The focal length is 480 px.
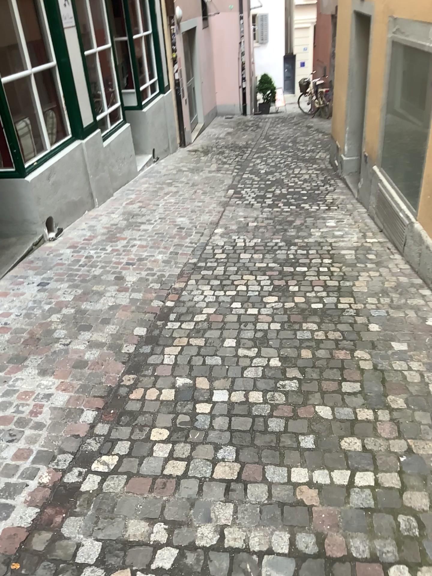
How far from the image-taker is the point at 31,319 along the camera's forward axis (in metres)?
3.27

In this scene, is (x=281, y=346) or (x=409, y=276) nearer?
(x=281, y=346)

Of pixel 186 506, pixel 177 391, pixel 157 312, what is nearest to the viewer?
pixel 186 506

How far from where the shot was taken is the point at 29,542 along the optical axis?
1.76 m

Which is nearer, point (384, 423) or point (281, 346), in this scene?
point (384, 423)

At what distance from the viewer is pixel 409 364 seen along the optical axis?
8.62 ft

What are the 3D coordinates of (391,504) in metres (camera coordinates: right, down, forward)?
(0.67, 0.85, 1.82)

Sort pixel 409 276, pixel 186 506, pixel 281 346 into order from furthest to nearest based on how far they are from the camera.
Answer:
pixel 409 276 > pixel 281 346 > pixel 186 506

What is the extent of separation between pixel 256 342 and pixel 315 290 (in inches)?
32.7

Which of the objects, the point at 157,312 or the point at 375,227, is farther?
the point at 375,227

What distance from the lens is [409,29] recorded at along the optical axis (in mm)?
3881

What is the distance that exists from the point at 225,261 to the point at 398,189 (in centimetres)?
169

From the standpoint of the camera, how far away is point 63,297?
3559 mm

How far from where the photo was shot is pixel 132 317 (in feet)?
10.8

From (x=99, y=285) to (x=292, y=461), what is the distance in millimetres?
2212

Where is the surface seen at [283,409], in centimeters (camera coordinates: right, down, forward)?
(34, 63, 236)

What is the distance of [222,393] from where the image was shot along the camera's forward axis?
8.24 feet

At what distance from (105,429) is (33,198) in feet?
10.0

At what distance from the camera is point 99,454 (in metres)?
2.14

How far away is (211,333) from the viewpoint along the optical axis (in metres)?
3.08

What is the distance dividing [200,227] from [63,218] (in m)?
1.44

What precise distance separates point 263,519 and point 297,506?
0.14 metres

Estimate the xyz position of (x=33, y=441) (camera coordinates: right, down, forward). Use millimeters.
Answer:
(-841, 739, 2219)
